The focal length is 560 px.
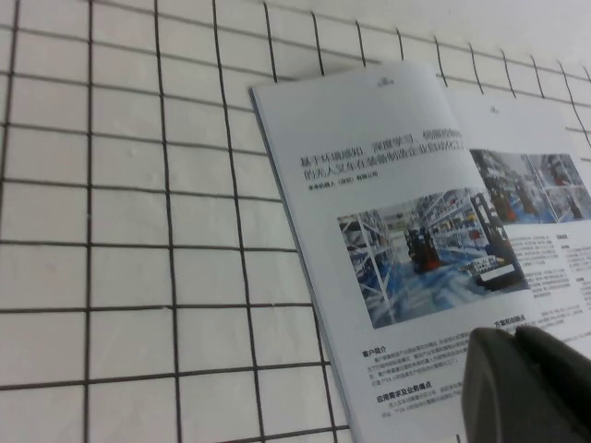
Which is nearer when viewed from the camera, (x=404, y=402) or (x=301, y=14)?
(x=404, y=402)

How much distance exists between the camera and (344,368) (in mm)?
371

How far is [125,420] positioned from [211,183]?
6.59 inches

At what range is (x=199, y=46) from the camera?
1.471 feet

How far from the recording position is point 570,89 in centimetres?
66.6

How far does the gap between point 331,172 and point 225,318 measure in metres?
0.158

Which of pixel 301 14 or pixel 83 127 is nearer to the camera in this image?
pixel 83 127

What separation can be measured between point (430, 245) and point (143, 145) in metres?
0.236

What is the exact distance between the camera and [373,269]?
16.49 inches

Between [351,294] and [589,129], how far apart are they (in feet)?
1.378

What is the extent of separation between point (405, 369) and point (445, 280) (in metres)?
0.089

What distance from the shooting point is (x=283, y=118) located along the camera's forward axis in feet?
1.483

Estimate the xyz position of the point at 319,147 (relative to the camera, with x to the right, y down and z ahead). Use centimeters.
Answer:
(2.3, -6.7, 45.4)

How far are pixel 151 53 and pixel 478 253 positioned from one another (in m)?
0.309

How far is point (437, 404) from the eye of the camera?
39.0cm

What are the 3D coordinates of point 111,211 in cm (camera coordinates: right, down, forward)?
(-11.4, -1.1, 35.3)

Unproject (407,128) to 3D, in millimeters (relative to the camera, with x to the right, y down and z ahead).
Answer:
(106, -92, 510)

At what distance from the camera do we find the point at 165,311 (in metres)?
0.338

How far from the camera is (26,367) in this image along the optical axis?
29.3cm

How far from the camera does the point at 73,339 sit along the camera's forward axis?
30.9 centimetres

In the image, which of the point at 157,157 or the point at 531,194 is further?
the point at 531,194
